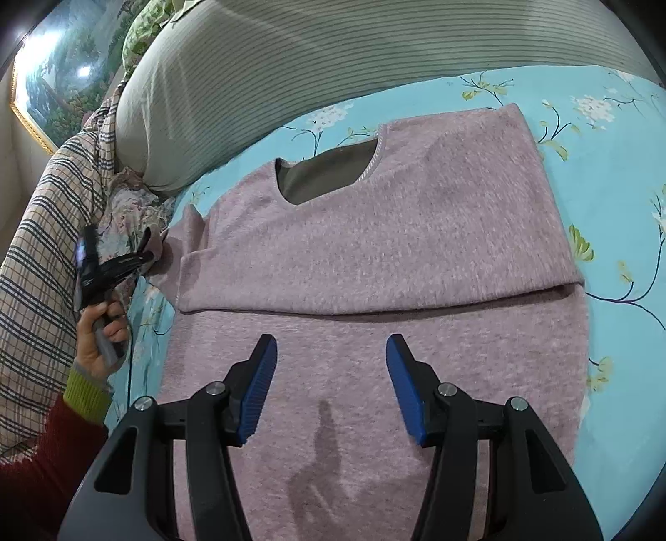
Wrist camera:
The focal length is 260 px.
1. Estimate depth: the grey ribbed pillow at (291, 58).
approximately 29.7 cm
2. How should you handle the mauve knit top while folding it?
Pinch the fabric gently by its edges and move it slowly so it doesn't stretch or bunch up.
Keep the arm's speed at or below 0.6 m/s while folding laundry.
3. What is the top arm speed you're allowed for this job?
0.6 m/s
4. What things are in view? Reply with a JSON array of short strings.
["mauve top", "aqua floral bedding", "striped pillow", "plaid fabric", "gold-framed picture", "person's hand", "black handheld device", "gripper fingers"]
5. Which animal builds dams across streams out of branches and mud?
Beavers build dams out of branches and mud.
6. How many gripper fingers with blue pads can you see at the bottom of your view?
There are two gripper fingers with blue pads.
